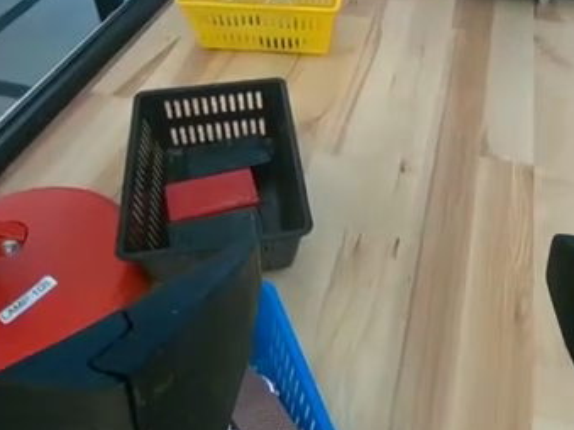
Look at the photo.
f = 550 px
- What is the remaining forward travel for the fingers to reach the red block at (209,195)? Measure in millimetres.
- ~260 mm
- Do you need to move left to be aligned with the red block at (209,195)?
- yes
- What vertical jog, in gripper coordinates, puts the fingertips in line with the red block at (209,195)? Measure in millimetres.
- 98 mm down
